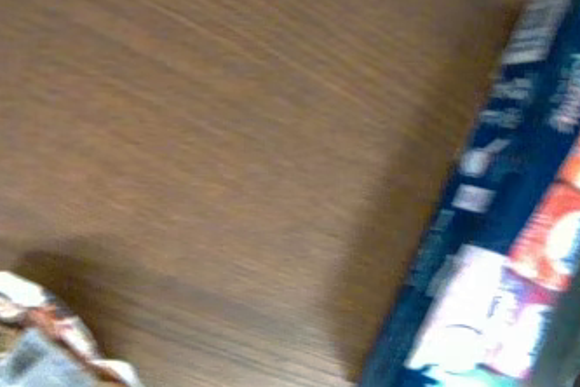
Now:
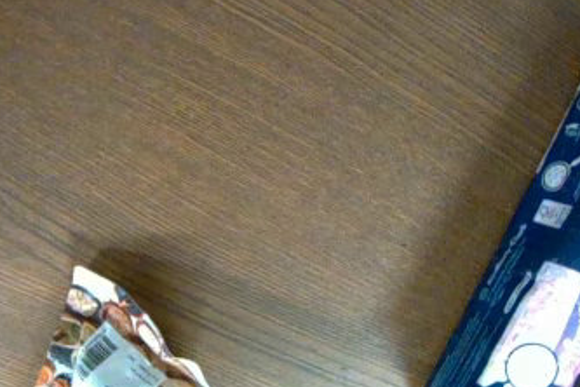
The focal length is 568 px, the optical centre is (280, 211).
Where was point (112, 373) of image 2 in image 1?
[38, 380]
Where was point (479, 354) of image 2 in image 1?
[408, 338]
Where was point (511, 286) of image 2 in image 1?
[435, 270]
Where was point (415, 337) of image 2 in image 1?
[348, 325]
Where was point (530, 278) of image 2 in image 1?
[450, 261]
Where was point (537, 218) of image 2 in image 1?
[460, 204]
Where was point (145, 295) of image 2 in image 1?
[71, 297]
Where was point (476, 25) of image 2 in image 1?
[394, 17]
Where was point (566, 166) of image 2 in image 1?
[485, 152]
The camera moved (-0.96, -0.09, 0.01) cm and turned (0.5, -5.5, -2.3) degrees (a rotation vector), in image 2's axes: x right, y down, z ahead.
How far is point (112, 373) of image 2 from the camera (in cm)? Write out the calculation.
Same point in image 1: (38, 380)
Lens distortion: small
Corrected for the turn = (38, 380) rotated by (-0.5, 5.5, 2.3) degrees = (93, 371)
Disparity in x = 93 - 112 = -19 px
Pixels from centre = 93 - 280 = -187 px
Depth = (focal length * move right - pixels from centre * move ahead) / disparity = (568 * (-0.96) - (-187) * 0.01) / (-19) = (-545.28 - (-1.87)) / (-19) = -543.41 / (-19) = 28.6 cm
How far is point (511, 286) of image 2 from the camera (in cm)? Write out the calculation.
Same point in image 1: (435, 270)
Lens distortion: small
Corrected for the turn = (435, 270) rotated by (-0.5, 5.5, 2.3) degrees = (493, 284)
Disparity in x = 493 - 511 = -18 px
Pixels from centre = 493 - 280 = 213 px
Depth = (focal length * move right - pixels from centre * move ahead) / disparity = (568 * (-0.96) - 213 * 0.01) / (-18) = (-545.28 - 2.13) / (-18) = -547.41 / (-18) = 30.4 cm
